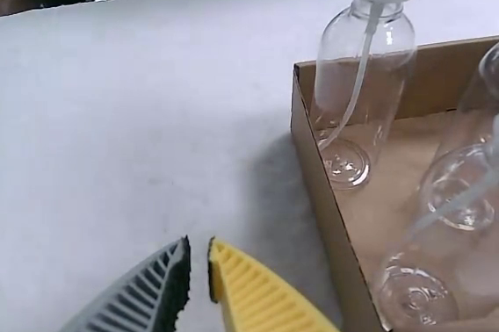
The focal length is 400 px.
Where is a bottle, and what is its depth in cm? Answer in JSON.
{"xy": [367, 47], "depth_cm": 16.5}
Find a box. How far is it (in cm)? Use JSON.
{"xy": [357, 220], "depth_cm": 21.3}
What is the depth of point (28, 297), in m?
0.211
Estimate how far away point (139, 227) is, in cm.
22.8
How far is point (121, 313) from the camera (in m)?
0.096
